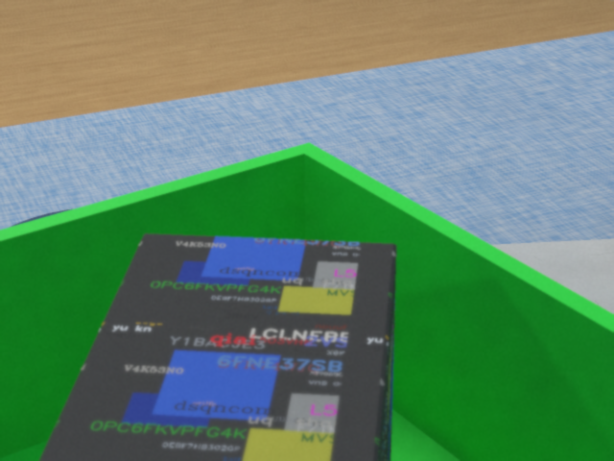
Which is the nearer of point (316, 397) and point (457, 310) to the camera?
point (316, 397)

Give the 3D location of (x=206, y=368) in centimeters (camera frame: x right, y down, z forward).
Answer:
(-2.1, 2.9, 27.4)

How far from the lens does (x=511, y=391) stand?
14.37 inches

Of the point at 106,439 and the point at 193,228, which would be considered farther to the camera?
the point at 193,228

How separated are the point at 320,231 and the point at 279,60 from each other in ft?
6.889

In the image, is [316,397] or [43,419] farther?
[43,419]

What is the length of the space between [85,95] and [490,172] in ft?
6.006

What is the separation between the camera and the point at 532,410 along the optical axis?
35.9cm

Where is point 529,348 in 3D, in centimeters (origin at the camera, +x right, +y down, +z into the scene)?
(6.0, 3.2, 35.3)

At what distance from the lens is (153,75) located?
7.993ft

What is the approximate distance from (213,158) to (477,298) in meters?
0.264

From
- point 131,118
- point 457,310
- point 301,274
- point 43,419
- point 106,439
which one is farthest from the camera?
point 131,118

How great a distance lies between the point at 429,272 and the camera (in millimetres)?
383

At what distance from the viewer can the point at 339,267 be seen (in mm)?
312

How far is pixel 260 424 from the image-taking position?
0.838ft

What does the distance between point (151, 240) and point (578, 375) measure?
0.379ft

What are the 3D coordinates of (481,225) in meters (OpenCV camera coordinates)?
(0.073, -0.002, 0.547)

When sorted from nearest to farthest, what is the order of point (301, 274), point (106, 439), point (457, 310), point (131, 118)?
point (106, 439) < point (301, 274) < point (457, 310) < point (131, 118)

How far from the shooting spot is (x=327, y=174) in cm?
41.4

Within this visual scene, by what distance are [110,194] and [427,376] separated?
0.225 meters

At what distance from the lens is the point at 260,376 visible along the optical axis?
271 millimetres

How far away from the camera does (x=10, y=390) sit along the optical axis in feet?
1.283
